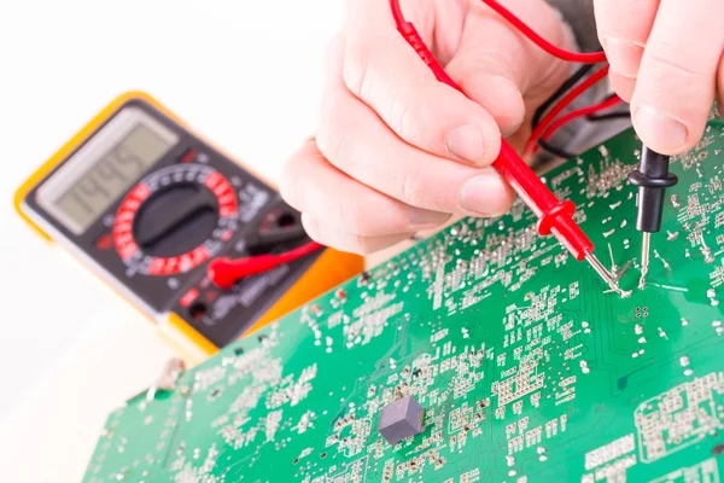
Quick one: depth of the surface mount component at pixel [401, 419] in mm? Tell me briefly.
It's 359 mm away.
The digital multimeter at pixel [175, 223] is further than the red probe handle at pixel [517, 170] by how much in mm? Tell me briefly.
Something like 160 mm.
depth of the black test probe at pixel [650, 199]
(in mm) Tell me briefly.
345 mm from the camera.
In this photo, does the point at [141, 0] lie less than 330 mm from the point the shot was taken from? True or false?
false
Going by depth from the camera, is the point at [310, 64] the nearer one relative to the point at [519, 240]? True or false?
false
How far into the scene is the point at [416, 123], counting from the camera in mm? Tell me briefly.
I'd say 399 mm.
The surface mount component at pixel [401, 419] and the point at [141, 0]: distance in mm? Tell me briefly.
Close to 436 mm.
